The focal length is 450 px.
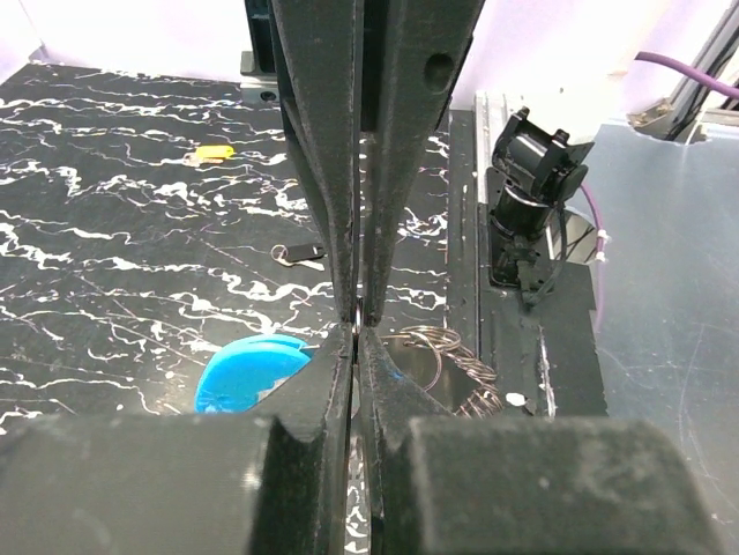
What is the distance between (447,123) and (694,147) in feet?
1.234

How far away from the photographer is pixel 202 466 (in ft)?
0.103

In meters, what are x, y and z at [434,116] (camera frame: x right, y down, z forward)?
(0.020, -0.044, 0.121)

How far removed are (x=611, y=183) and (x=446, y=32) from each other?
2.002ft

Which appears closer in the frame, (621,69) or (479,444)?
(479,444)

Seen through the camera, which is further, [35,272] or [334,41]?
[35,272]

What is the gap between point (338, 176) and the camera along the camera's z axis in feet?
0.414

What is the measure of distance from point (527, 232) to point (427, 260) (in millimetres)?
123

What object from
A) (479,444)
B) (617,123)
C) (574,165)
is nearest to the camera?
(479,444)

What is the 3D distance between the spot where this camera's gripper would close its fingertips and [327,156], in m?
0.059

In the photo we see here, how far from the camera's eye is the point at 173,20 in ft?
2.274

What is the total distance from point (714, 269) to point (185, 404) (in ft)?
1.986

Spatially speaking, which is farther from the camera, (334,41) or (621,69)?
(621,69)

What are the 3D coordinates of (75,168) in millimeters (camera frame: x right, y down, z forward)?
(-378, -149, 592)

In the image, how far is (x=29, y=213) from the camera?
541mm

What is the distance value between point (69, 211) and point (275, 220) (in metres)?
0.251

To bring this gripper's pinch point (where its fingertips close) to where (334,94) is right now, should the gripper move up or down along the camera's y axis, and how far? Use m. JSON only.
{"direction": "up", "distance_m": 0.065}

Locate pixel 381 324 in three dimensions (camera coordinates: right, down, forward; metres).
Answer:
(0.021, 0.044, 0.469)

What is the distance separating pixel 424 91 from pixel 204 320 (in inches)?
15.60

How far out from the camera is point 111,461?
0.103ft

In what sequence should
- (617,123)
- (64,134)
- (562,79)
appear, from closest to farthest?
(562,79), (64,134), (617,123)

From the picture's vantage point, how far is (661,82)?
0.679m

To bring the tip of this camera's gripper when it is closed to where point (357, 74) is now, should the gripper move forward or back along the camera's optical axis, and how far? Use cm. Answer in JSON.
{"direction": "back", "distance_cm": 3.4}

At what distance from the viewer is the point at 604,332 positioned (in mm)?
473

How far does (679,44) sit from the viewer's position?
632 millimetres

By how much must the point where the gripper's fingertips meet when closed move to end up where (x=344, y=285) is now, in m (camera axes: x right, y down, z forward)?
(-0.003, -0.017, -0.006)

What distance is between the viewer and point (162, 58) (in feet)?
2.455
